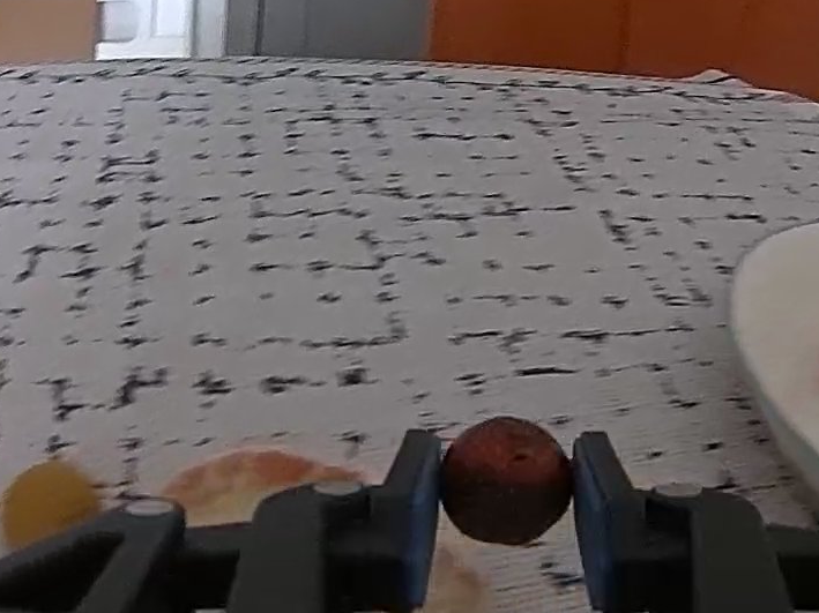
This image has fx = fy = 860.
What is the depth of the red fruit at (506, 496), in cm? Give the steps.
Actual span ≈ 2.2 cm
Edges: (506, 417), (506, 544)
Span in the image = 544 - 417 = 127 px
Depth = focal length · actual span / span in the image = 860 · 2.2 / 127 = 14.9 cm
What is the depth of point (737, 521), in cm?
9.5
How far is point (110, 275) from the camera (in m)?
0.284
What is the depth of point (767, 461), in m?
0.263
